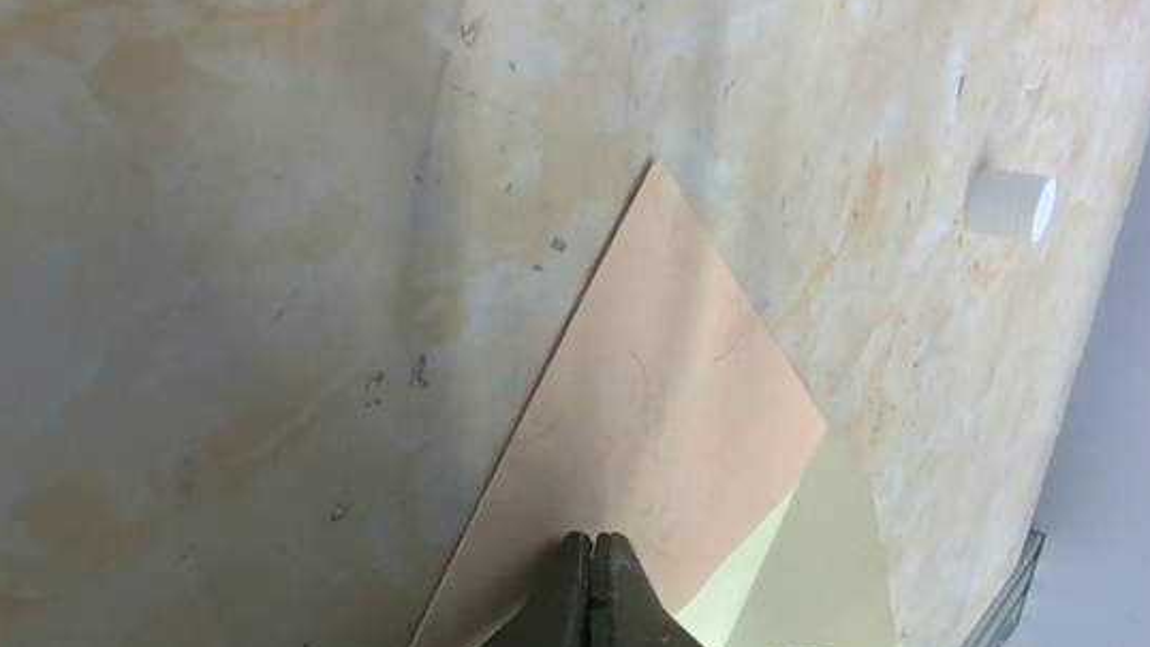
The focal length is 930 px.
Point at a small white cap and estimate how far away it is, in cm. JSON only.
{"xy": [1007, 212], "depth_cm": 27.3}
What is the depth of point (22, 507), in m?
0.08
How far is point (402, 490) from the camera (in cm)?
11.6
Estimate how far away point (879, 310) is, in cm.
24.2
